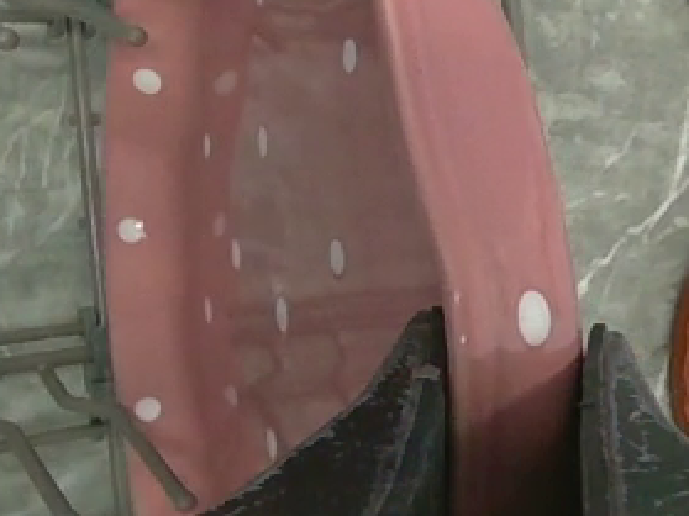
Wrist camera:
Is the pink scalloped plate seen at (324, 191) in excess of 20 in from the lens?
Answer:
no
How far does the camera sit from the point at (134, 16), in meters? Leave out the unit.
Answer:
0.250
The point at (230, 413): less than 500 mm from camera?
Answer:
yes
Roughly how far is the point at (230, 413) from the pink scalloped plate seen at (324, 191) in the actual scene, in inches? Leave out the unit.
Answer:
2.9
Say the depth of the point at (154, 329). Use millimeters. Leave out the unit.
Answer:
284
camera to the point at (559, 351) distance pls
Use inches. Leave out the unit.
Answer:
5.1
